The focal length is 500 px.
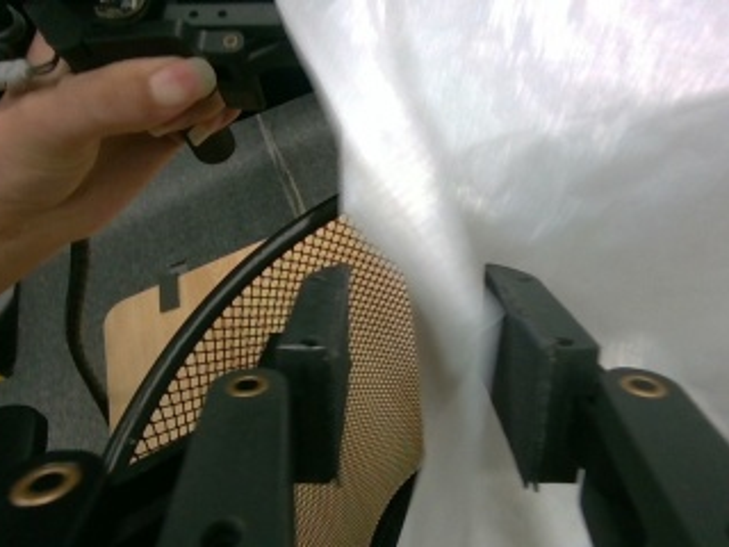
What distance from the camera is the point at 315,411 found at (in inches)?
2.97

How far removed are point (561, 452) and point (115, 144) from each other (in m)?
0.24

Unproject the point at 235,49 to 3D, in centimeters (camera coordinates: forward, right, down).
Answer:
(17.3, -4.5, -7.8)

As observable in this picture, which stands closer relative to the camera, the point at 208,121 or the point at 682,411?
the point at 682,411

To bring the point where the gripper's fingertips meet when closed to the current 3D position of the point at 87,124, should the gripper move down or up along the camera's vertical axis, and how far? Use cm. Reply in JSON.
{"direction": "up", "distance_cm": 6.2}

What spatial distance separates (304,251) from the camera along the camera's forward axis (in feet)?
0.53

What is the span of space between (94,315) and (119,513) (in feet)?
4.76

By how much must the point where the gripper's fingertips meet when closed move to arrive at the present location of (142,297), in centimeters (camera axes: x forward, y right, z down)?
(39.9, -23.9, 1.8)

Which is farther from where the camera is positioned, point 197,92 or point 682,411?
point 197,92

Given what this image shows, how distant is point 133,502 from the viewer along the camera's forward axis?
2.44 inches

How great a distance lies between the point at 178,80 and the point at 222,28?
2.4 centimetres

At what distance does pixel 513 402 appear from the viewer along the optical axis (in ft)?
0.28

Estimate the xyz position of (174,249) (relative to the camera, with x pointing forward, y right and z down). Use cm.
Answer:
(141.8, -54.0, -6.8)

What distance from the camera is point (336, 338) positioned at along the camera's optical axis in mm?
78

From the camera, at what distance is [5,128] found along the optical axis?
197 mm

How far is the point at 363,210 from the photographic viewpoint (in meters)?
0.11

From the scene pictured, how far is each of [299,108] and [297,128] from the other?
0.11 m

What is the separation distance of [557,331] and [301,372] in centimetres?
4.0

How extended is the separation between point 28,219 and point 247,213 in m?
1.23

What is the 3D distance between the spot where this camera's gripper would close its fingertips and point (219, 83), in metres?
0.13

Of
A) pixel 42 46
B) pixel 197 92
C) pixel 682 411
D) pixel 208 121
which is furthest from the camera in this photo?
pixel 208 121

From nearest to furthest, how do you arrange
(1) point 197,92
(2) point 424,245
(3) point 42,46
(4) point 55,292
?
(2) point 424,245
(1) point 197,92
(3) point 42,46
(4) point 55,292

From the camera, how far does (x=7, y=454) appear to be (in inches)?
16.02

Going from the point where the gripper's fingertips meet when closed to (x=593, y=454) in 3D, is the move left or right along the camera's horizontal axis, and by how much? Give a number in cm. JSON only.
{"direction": "right", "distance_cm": 2.1}

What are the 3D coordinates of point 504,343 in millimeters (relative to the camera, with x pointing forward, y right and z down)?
(91, 26, 13)

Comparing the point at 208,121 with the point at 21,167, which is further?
the point at 208,121

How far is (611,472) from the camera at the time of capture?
0.06m
